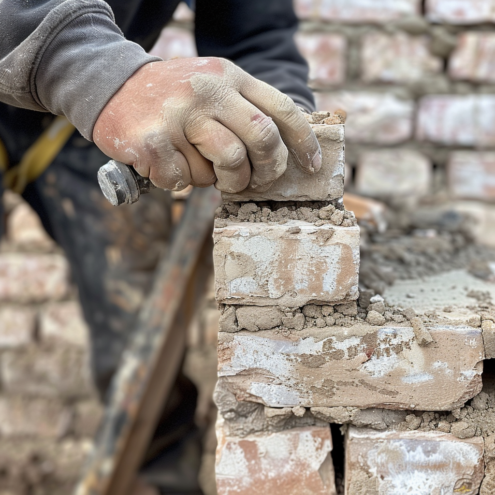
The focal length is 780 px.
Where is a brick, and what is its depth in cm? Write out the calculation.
Position in the image: (353, 367)
Endpoints: (218, 367), (481, 367)
Apparent size = 481 - 218 = 263 px
True size ≈ 21.5 cm
Distance from the camera = focal length * true size / apparent size = 780 * 21.5 / 263 = 63.8 cm
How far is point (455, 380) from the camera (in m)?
0.63
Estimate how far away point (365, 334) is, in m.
0.63
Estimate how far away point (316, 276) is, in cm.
62.4
